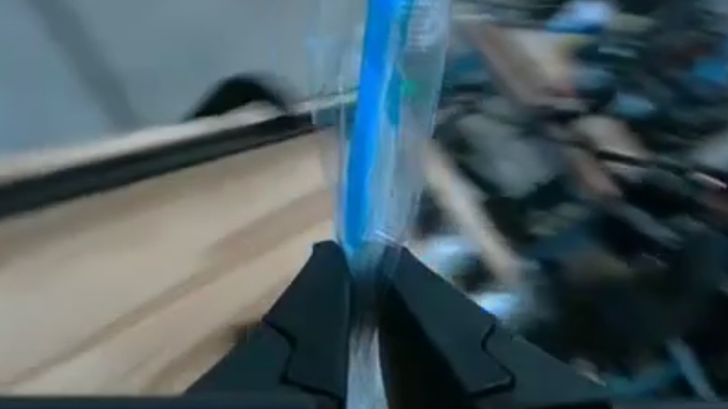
Q: camera to the surface at (154,256) distance pls
A: 41.3 cm
Q: How far into the scene is the surface at (403,373), counting from the camera?
A: 8.3 cm
Q: Estimate depth: the surface at (22,167).
A: 35.8 cm
Q: How far away does the surface at (185,269) sit from the point where this was shot?
A: 42.8 cm
Q: which is deeper the surface at (90,110) or the surface at (262,216)
A: The surface at (90,110)
Q: depth of the surface at (169,378)
A: 37.1 cm
